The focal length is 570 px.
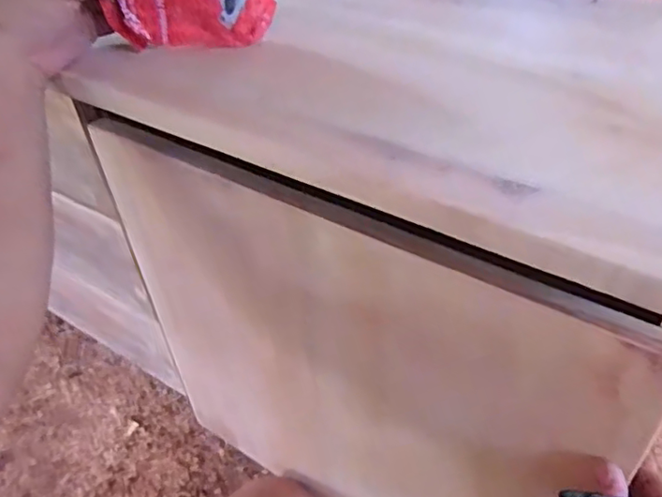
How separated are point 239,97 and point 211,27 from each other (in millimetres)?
110

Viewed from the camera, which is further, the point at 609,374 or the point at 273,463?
the point at 273,463

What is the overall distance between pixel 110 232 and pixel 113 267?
0.062m

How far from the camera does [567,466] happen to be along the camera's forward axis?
403 millimetres

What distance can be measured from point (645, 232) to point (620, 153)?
0.265ft

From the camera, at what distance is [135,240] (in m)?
0.645

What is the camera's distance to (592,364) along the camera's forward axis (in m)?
0.346

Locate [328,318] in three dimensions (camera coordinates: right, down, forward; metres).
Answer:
(-0.002, 0.062, 0.498)

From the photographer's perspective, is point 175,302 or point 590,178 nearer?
point 590,178

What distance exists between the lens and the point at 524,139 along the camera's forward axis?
0.378 meters

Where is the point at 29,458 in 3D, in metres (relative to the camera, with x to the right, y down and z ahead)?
(-0.537, 0.376, 1.025)

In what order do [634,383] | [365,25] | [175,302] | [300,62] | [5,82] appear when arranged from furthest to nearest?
1. [175,302]
2. [365,25]
3. [300,62]
4. [5,82]
5. [634,383]

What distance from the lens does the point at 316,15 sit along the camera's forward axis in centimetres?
59.5

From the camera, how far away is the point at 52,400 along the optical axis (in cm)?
112.4

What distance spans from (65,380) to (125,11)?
868mm

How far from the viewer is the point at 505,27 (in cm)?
53.6

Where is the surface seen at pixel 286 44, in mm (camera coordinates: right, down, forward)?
(-39, -182, 540)

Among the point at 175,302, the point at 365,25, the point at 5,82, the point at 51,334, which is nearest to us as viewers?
the point at 5,82

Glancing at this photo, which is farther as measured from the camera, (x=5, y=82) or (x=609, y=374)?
(x=5, y=82)

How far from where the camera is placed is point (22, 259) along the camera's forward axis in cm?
43.7

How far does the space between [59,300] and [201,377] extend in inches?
10.78

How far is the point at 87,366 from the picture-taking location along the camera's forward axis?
117.5cm

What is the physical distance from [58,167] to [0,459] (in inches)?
26.96
